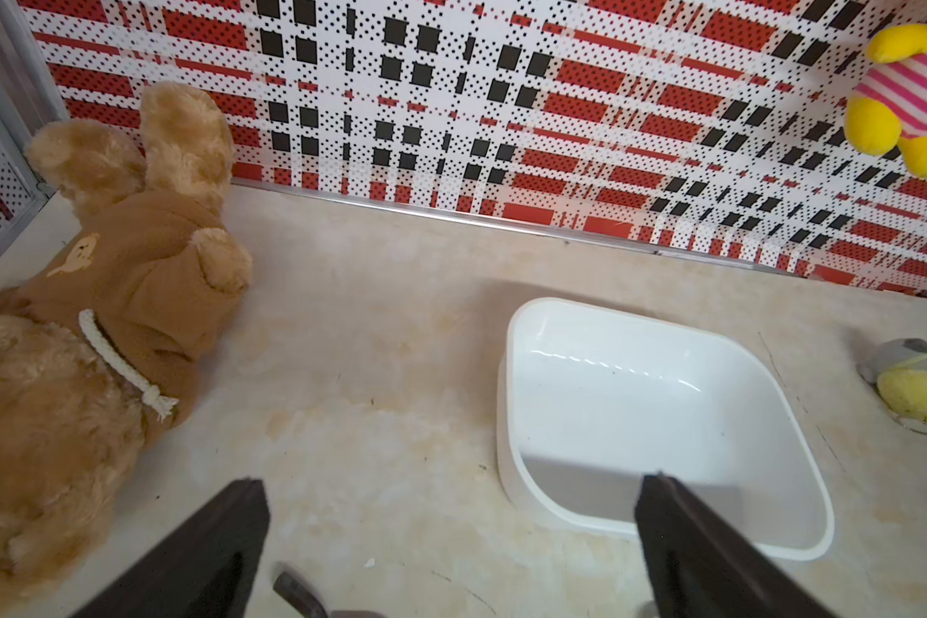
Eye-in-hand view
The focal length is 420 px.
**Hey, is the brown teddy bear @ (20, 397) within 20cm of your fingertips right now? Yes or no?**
no

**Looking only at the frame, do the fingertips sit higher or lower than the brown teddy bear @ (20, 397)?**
lower

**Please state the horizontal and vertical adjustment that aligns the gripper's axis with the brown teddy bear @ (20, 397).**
left: 21.0cm / down: 5.9cm

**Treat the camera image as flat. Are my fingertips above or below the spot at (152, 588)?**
above

